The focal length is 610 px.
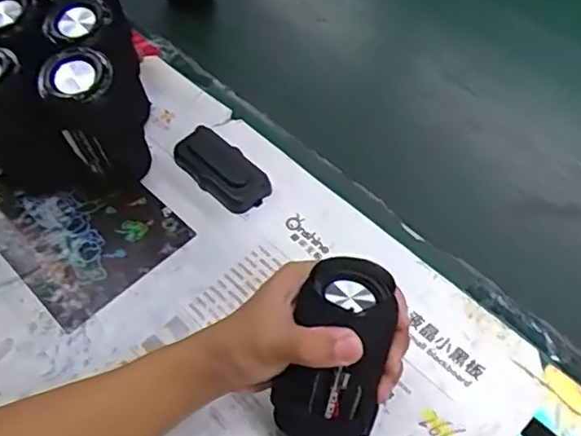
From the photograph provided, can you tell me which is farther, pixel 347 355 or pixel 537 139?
pixel 537 139

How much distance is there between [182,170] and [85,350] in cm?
20.2

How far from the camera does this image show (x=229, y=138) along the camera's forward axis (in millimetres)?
660

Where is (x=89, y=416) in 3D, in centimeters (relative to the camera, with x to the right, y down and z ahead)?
(-14.2, 14.0, 43.4)

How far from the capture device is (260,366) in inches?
15.89

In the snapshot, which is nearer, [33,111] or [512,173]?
[33,111]

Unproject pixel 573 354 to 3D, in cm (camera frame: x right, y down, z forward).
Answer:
(23.5, 11.3, 50.9)

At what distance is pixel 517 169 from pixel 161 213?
369 mm

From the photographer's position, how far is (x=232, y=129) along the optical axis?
66.8 centimetres

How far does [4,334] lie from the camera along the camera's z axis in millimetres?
542

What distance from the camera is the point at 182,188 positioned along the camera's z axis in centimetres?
62.2

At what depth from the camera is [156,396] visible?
433 millimetres

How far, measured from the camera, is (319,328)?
0.376 m

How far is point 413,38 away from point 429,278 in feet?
2.050

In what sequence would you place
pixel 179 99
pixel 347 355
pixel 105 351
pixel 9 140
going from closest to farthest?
pixel 347 355
pixel 105 351
pixel 9 140
pixel 179 99

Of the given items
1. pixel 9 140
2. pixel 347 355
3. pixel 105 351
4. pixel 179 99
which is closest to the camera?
pixel 347 355

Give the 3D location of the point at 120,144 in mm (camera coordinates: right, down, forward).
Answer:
(-161, -69, 578)

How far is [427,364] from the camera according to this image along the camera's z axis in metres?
0.515

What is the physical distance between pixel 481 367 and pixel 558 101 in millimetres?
285

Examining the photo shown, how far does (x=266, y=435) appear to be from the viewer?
488 mm

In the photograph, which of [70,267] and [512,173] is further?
[512,173]

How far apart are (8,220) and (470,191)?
1.574ft

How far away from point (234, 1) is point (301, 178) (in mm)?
383
